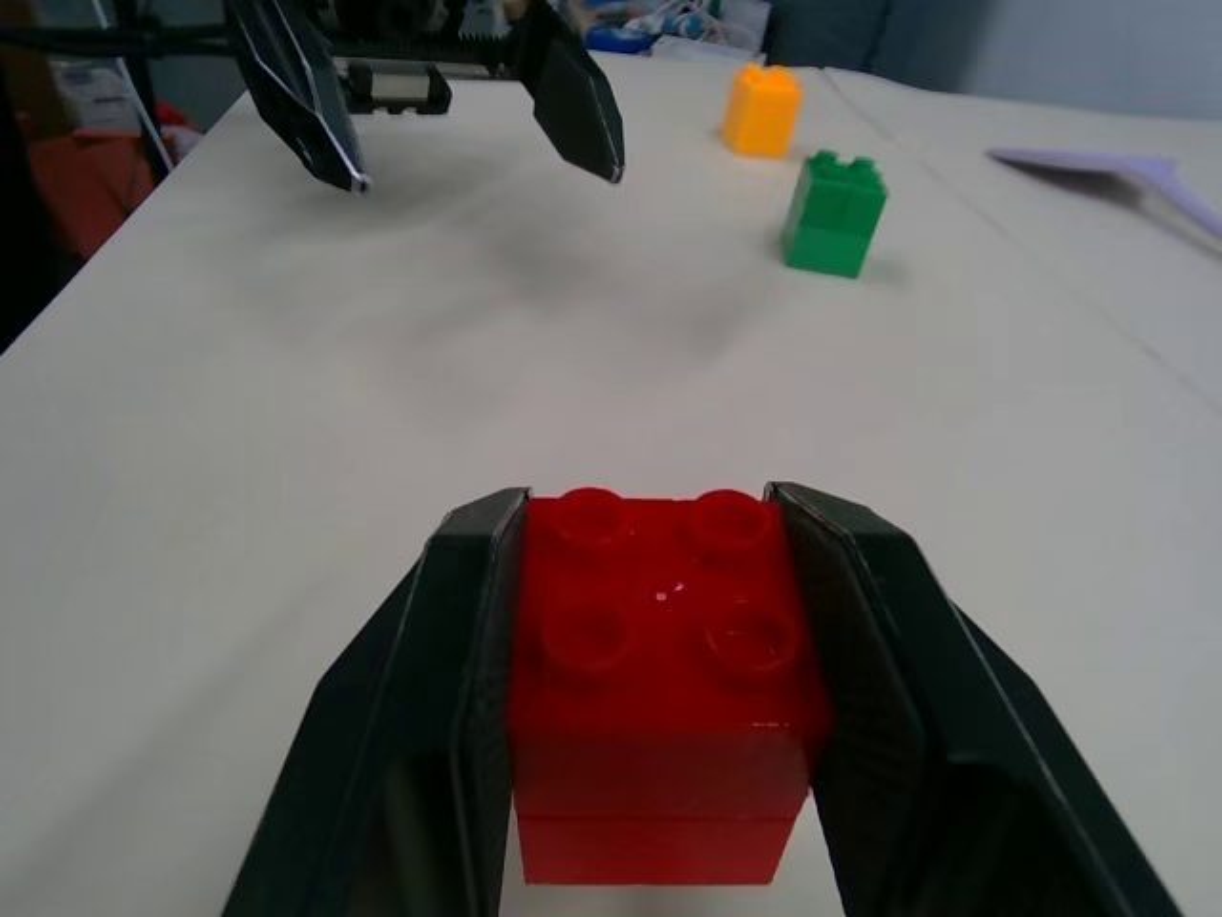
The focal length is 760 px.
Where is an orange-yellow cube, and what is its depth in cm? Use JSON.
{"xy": [766, 96], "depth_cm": 41.1}
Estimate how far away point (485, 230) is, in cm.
30.3
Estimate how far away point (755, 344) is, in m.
0.266
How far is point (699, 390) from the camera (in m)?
0.238
